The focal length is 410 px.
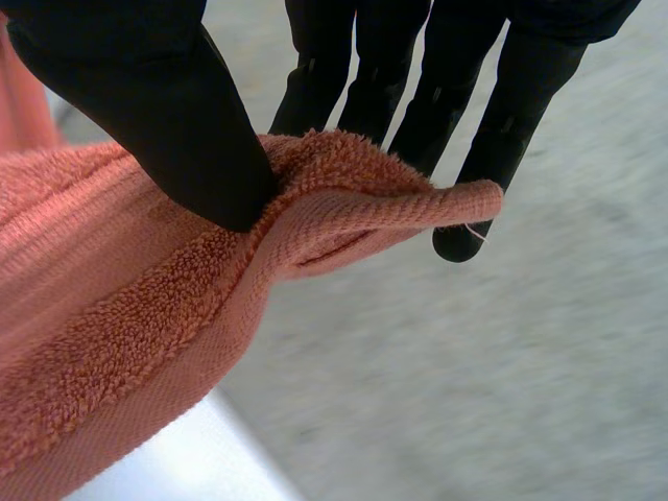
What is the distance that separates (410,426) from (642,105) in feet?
1.701

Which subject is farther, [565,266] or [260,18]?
[260,18]

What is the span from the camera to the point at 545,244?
533 millimetres

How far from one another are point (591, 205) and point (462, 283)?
191mm

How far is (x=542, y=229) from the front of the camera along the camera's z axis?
1.764 feet

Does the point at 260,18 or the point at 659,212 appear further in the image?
the point at 260,18

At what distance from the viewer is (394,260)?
58.8 centimetres

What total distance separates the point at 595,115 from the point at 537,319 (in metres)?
0.285

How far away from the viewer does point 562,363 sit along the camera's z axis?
1.651 ft

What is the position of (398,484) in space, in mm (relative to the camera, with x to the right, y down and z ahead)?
(89, 312, 535)

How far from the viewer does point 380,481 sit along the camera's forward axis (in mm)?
542

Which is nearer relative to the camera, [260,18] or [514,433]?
[514,433]

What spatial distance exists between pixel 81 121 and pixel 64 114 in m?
0.030

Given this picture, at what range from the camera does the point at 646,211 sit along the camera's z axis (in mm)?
508

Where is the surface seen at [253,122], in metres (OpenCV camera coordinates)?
(-0.132, -0.212, 0.701)

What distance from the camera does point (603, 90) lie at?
0.548 meters

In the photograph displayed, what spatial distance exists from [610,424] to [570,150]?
1.128 ft

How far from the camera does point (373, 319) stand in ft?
1.907

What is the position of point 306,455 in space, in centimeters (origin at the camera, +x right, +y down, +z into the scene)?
(-3.4, 29.4, 57.6)

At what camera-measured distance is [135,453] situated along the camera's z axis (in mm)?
432

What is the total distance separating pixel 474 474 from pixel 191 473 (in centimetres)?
34.3
